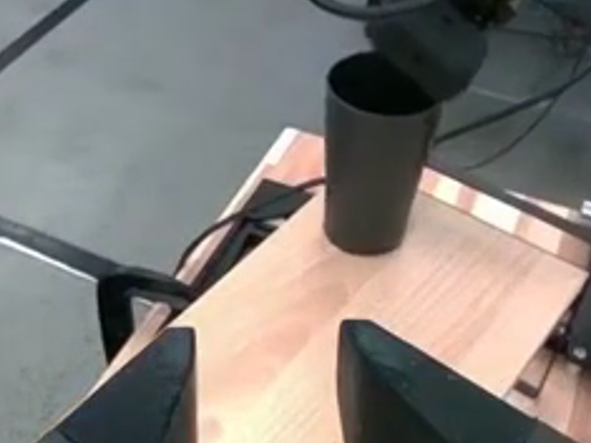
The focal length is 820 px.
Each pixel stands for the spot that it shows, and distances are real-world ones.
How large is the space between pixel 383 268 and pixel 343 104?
13.8cm

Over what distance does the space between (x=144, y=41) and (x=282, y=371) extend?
2.272 meters

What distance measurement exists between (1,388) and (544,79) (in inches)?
71.15

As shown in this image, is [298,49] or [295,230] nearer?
[295,230]

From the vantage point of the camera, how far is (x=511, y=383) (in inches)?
20.84

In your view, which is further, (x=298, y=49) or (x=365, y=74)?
(x=298, y=49)

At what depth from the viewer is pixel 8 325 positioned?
1760 mm

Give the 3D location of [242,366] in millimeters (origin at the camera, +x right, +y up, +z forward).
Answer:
(-35, -92, 522)

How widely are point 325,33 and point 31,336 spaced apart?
1.469 m

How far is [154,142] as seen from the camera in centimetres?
226.0

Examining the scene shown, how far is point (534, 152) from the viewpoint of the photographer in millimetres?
2278

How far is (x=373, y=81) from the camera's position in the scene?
0.559 meters

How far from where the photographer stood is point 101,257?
1.925m

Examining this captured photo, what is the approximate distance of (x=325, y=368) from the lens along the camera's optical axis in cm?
52.6

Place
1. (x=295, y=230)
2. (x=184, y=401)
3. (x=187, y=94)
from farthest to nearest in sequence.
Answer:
1. (x=187, y=94)
2. (x=295, y=230)
3. (x=184, y=401)

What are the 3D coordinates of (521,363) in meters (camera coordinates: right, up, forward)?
(0.141, -0.091, 0.542)

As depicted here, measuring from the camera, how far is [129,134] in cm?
227.4

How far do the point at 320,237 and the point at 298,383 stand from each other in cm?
13.3

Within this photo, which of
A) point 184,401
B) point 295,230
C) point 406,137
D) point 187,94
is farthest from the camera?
point 187,94

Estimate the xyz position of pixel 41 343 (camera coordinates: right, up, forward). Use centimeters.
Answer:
(-55.9, -26.8, 173.2)

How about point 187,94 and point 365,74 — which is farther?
point 187,94

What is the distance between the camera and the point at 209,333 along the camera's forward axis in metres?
0.540

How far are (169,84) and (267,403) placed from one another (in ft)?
6.797
